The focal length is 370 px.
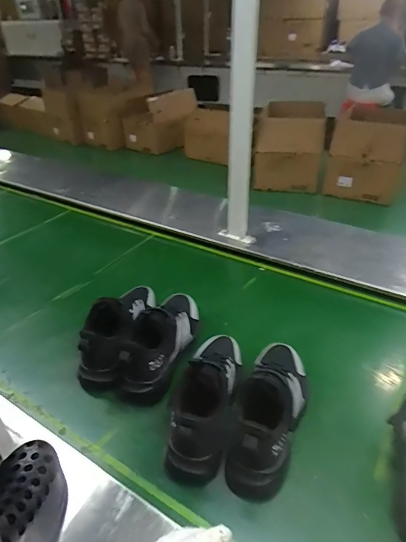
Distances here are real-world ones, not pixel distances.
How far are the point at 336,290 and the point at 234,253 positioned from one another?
250 mm

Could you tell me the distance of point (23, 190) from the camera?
4.412 feet

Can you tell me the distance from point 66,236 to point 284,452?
2.614 feet

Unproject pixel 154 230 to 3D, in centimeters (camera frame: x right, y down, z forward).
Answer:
(-13.6, -11.3, 104.2)

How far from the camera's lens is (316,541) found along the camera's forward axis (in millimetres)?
464

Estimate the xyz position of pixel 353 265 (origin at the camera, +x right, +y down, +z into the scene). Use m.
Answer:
(0.335, -0.012, 0.832)

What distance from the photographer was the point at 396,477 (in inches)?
18.81

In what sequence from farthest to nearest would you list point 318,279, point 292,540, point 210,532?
1. point 318,279
2. point 292,540
3. point 210,532

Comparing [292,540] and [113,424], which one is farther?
[113,424]

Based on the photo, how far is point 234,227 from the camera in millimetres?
917

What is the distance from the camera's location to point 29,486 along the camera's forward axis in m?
0.399

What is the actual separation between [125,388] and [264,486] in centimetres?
24.8

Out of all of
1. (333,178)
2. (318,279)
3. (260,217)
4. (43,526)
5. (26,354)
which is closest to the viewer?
(43,526)

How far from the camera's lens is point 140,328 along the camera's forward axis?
0.571 meters

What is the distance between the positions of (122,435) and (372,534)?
341mm

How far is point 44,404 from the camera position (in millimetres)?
597

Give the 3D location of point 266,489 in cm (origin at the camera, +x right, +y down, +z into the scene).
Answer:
(7.7, 26.6, 45.4)

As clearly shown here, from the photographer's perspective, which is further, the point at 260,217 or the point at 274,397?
the point at 260,217

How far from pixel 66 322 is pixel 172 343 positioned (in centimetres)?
22.7

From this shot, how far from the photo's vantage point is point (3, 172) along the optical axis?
1668 millimetres

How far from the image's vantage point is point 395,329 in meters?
0.702

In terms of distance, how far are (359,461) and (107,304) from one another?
43.3 centimetres
